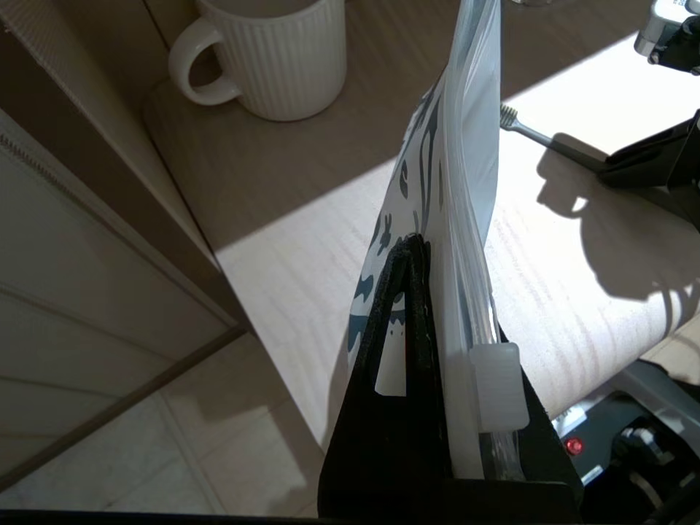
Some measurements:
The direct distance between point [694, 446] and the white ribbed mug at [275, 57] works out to 86.9 cm.
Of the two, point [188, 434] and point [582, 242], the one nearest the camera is point [582, 242].
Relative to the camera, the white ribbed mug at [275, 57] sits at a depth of 30.0 cm.
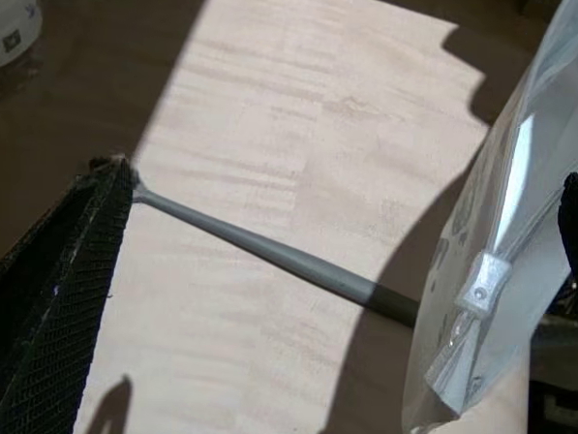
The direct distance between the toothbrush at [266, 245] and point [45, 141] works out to 11.5 cm.
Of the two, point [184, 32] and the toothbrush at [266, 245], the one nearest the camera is the toothbrush at [266, 245].
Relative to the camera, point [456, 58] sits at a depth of 36.6 cm.
